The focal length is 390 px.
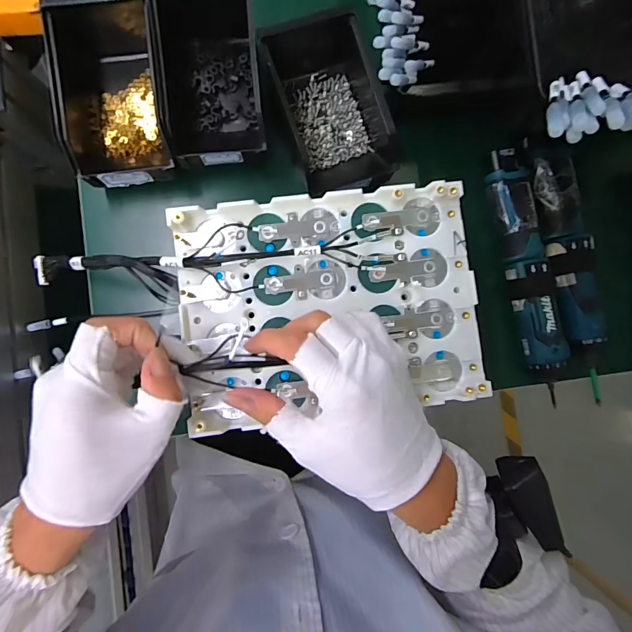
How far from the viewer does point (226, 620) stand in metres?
0.307

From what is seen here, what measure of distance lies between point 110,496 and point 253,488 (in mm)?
342

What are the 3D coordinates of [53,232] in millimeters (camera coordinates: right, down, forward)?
(-381, -121, 562)

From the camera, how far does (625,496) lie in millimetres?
1577

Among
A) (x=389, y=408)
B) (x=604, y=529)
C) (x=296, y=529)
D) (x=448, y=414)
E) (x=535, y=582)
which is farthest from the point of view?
(x=604, y=529)

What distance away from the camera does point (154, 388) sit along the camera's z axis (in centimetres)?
22.6

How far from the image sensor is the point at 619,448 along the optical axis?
1563mm

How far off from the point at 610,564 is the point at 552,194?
1.956 metres

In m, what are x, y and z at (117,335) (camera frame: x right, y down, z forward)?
(-0.116, 0.011, 0.225)

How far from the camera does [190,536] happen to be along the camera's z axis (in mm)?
568

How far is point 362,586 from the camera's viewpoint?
334 mm

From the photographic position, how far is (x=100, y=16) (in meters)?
0.434

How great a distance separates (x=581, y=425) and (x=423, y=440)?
1800 mm

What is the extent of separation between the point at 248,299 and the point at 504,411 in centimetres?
115.7

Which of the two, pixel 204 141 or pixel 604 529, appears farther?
pixel 604 529

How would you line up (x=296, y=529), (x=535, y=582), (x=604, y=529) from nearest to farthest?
(x=535, y=582) → (x=296, y=529) → (x=604, y=529)

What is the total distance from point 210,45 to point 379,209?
1.077ft

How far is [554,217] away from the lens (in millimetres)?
440

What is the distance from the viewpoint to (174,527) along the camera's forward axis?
610 millimetres

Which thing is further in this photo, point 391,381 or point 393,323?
point 393,323

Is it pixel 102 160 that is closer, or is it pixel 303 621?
pixel 303 621

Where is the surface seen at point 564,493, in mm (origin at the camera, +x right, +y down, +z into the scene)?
(1105, 790, 1722)

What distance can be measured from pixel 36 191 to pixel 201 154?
28.9cm
